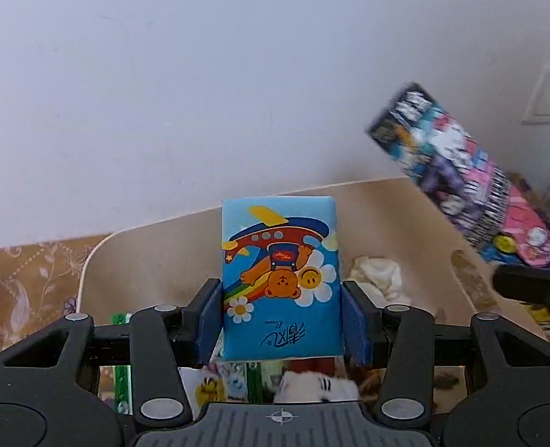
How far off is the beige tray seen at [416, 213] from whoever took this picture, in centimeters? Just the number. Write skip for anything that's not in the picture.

32.5

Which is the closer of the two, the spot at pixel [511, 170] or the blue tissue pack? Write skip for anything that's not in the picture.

blue tissue pack

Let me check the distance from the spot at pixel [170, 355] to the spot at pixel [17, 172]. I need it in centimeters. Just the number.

37.9

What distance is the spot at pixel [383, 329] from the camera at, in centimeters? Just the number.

10.3

